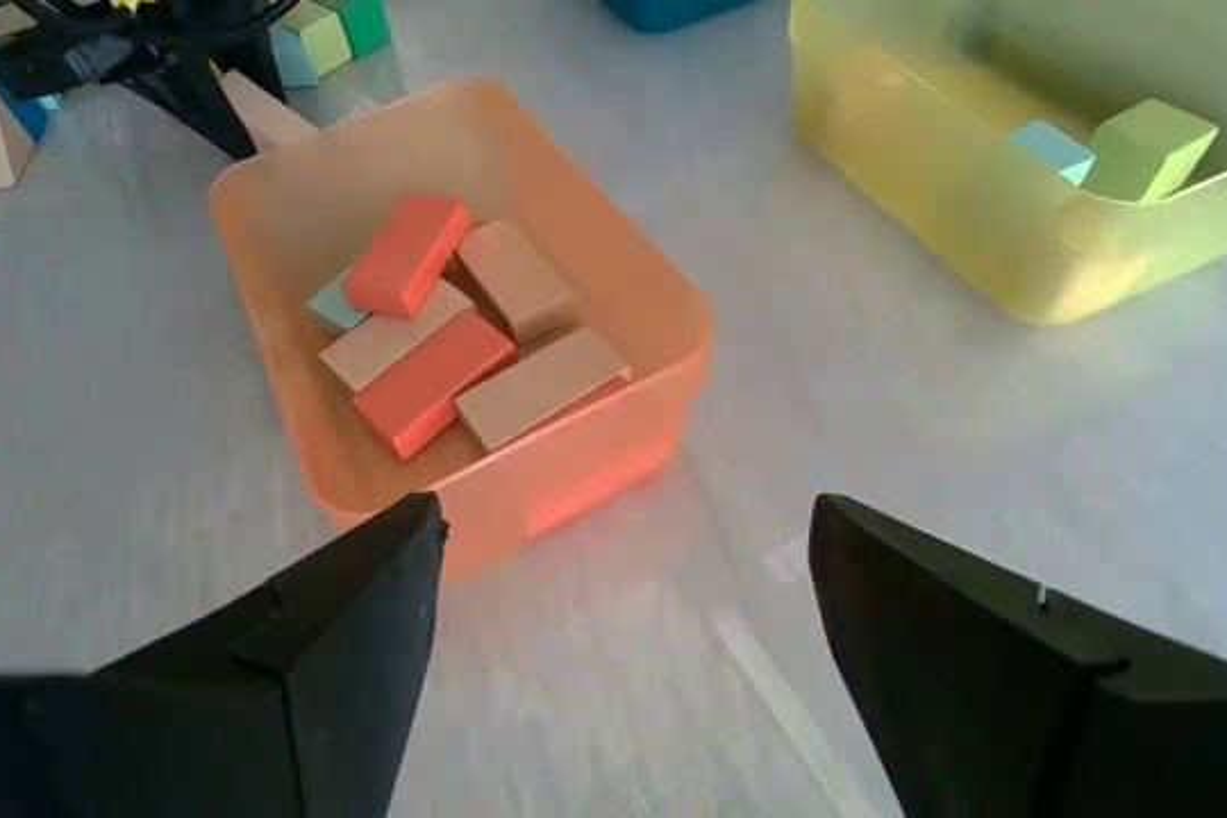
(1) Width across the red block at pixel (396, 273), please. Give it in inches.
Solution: 1.2 in
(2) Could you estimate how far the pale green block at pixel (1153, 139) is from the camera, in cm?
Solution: 29.2 cm
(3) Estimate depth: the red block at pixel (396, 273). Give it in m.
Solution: 0.297 m
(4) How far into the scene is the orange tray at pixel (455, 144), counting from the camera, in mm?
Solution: 324 mm
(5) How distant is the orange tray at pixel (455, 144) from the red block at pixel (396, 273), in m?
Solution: 0.070 m
